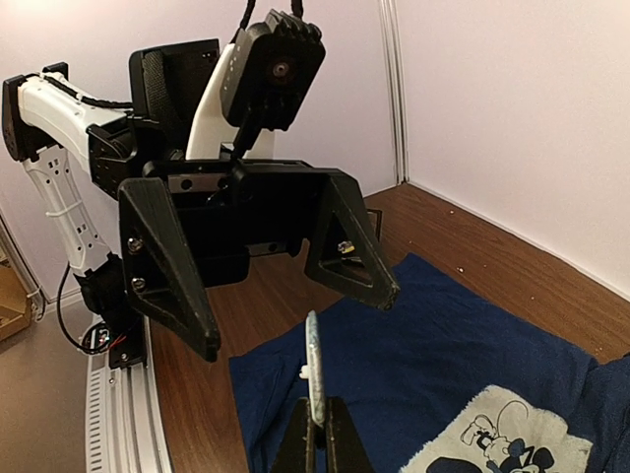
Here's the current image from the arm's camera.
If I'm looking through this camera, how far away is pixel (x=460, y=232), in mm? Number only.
651
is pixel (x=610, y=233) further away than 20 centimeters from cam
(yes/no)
Yes
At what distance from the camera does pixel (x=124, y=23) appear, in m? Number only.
0.48
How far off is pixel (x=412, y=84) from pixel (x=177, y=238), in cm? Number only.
81
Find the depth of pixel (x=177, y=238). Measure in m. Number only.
0.12
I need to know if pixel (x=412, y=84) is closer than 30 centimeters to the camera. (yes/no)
No
